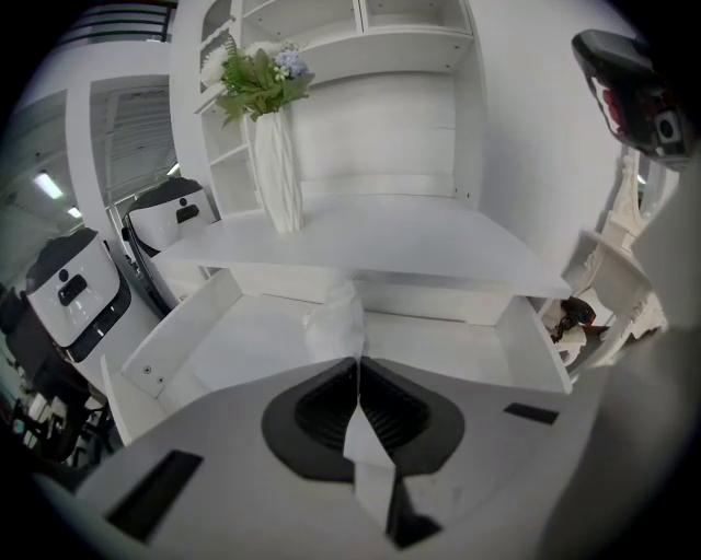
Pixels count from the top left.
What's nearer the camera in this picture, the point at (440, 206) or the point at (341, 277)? point at (341, 277)
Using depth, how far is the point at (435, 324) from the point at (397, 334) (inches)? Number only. 2.5
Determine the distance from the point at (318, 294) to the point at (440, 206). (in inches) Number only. 16.1
